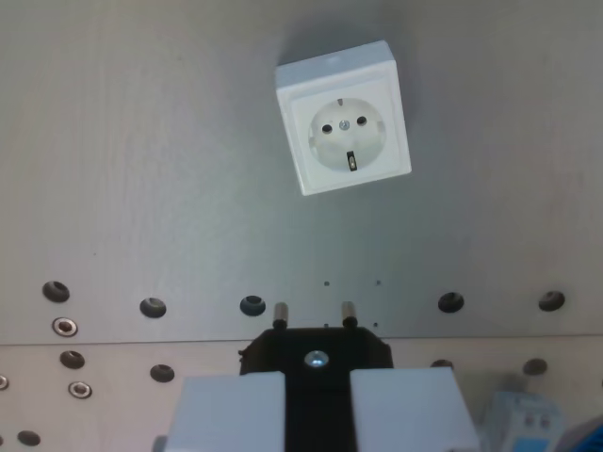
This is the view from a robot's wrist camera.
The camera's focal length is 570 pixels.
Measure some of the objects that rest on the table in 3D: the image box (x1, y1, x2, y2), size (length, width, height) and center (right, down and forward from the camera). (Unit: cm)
- white power socket: [276, 40, 411, 195]; [6.2, 6.0, 5.1]; [2.3, -6.1, 31.5] cm

